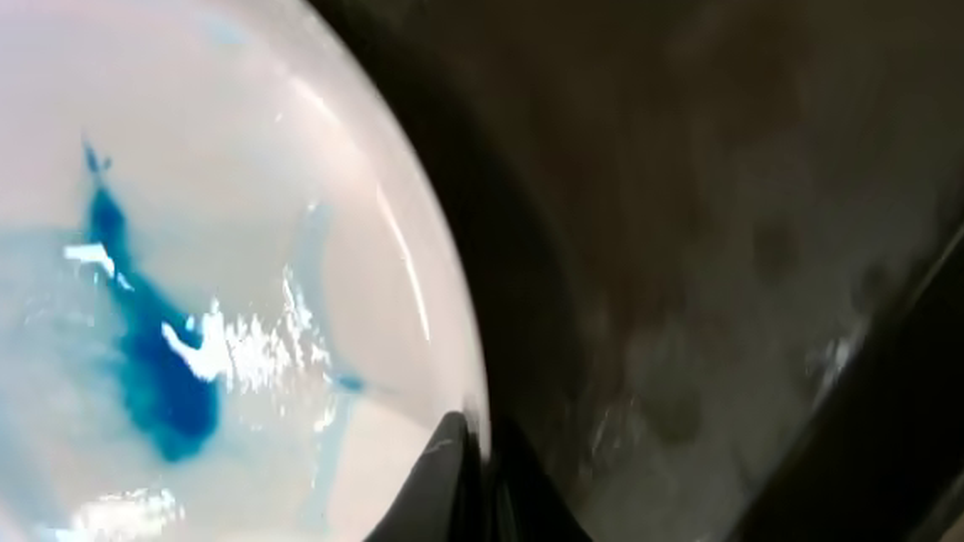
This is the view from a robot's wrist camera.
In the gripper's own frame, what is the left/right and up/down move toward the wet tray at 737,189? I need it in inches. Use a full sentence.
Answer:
The in-plane displacement from the gripper axis to the wet tray at 737,189 amounts to 1.7 in to the right and 1.6 in up.
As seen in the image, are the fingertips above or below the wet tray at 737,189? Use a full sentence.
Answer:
The fingertips appear below the wet tray at 737,189 in the image.
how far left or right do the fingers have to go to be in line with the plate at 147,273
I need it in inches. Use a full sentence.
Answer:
The left/right gap between the gripper fingers and the plate at 147,273 measures 2.5 in to the left.
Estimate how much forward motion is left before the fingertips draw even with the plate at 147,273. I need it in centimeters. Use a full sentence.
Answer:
Along where the gripper points, the separation between its tips and the plate at 147,273 is 1.7 cm.
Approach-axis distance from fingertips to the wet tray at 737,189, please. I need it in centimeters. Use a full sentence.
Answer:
Along the tool axis, the wet tray at 737,189 sits beyond the tool tip by 1.6 cm.
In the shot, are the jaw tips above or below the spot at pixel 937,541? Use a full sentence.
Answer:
In the shot, the jaw tips are above the spot at pixel 937,541.
